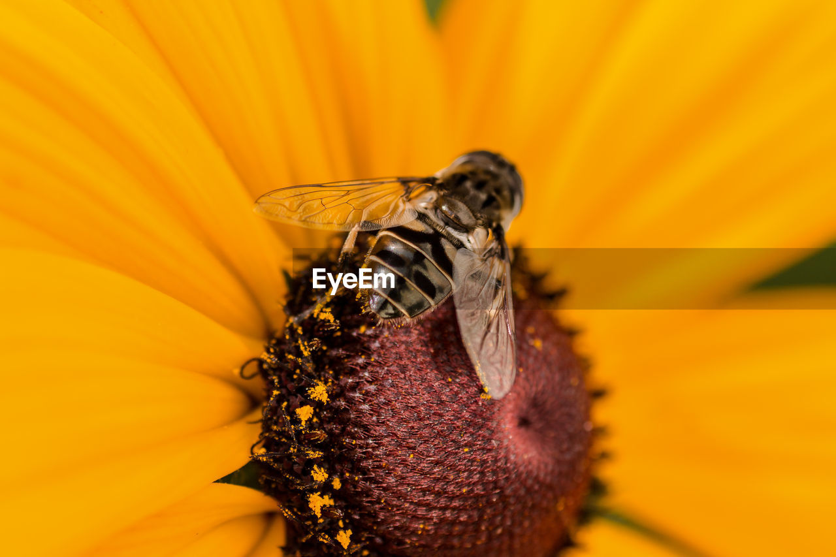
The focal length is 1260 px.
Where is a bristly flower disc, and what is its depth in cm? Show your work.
Pixel: (422, 435)
Edges: (264, 414), (590, 458)
Size in pixels = √((590 - 264)² + (458 - 414)²) = 329 px
Physical size ≈ 1.7 cm
Distance from the camera = focal length · physical size / size in pixels = 1260 · 1.7 / 329 = 6.5 cm
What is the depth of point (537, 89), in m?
0.083
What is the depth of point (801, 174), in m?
0.081
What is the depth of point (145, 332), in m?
0.059
